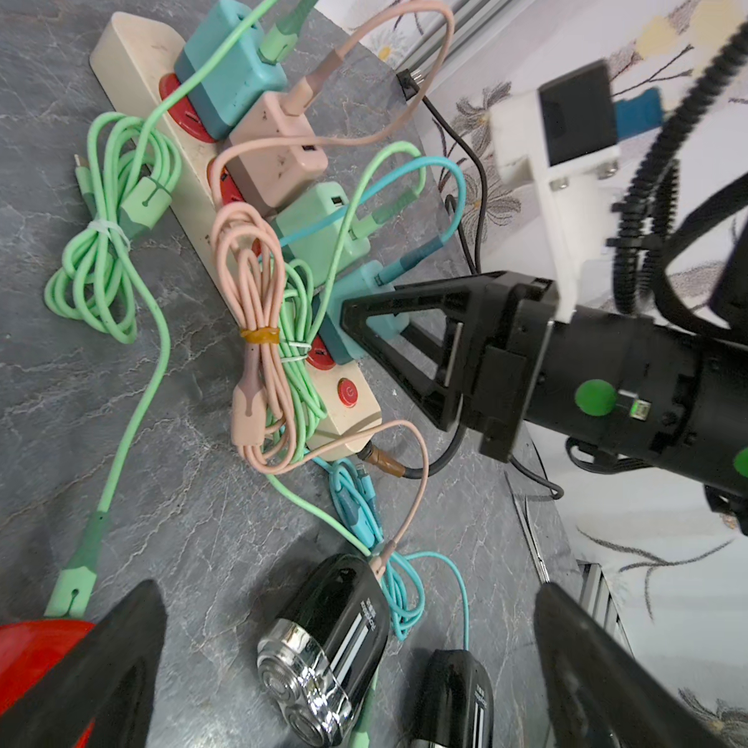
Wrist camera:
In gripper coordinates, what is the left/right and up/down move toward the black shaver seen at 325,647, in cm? The gripper should go 1.2 cm left and 9.6 cm down.
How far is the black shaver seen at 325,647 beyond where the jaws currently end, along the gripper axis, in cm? Around 5.0 cm forward.
